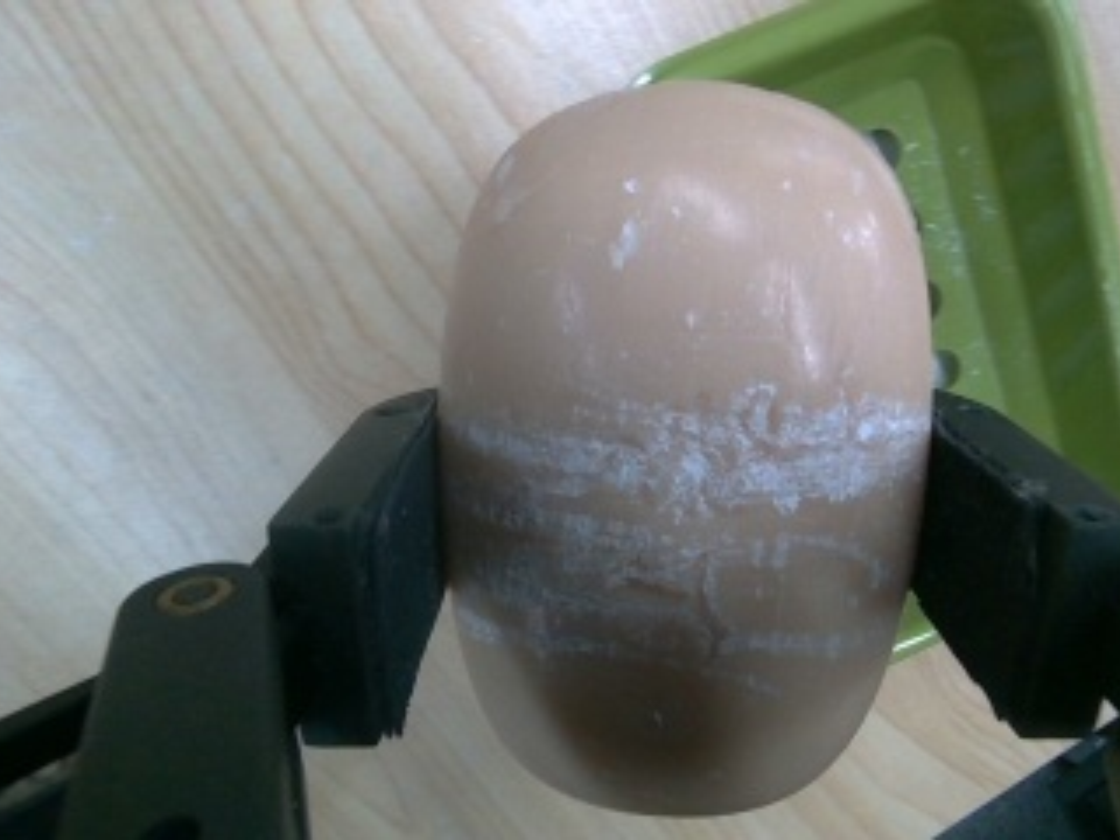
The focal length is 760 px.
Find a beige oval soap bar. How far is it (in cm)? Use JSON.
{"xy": [684, 390], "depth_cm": 6.6}
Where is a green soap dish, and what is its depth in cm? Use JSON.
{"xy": [953, 75], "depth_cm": 15.5}
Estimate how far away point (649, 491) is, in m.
0.07
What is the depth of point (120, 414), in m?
0.16
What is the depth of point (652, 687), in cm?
7.4
